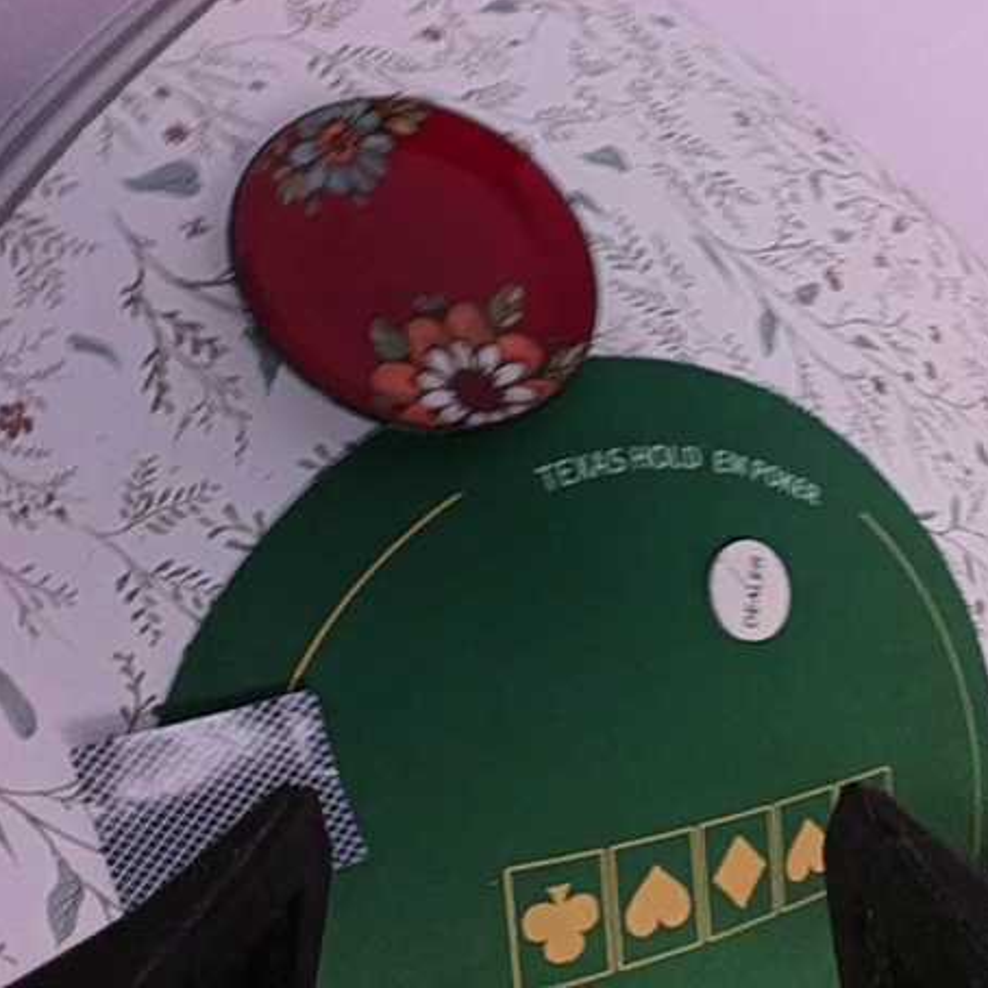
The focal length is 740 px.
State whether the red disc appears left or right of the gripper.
Left.

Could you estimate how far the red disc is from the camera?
292 millimeters.

